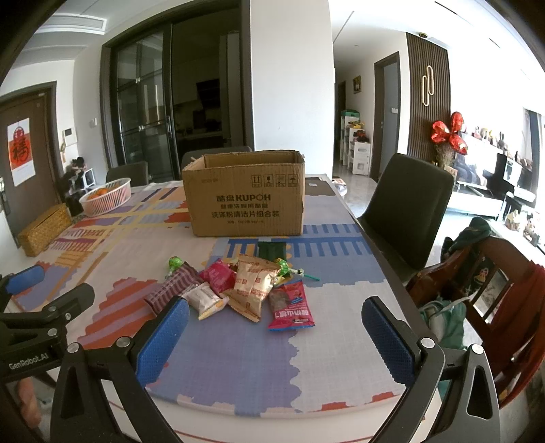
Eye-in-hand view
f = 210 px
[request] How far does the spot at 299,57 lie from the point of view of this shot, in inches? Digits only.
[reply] 43.0
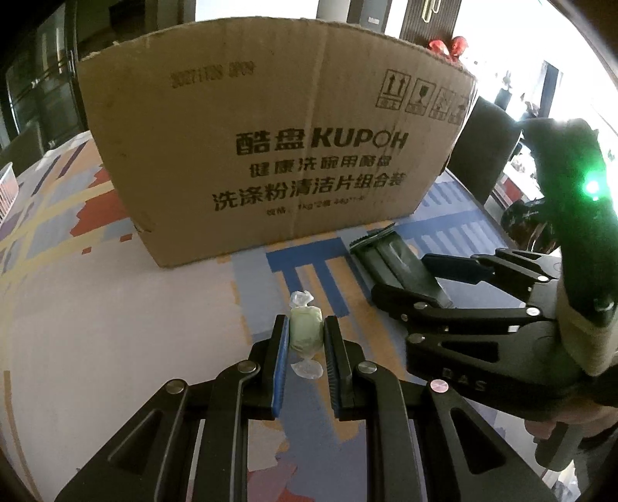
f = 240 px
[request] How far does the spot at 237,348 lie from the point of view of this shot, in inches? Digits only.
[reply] 5.2
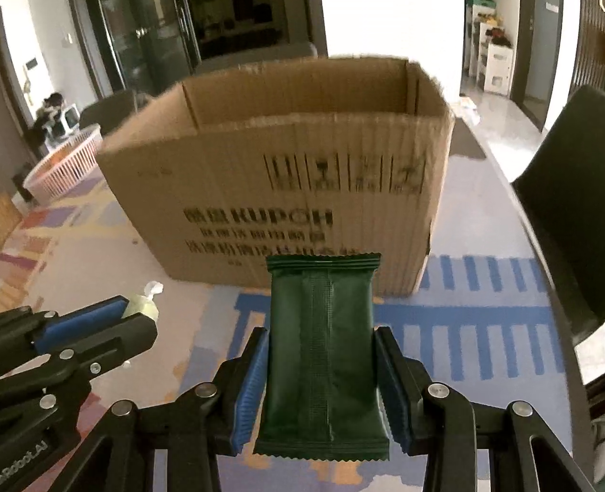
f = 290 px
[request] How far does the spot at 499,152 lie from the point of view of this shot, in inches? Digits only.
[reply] 64.3
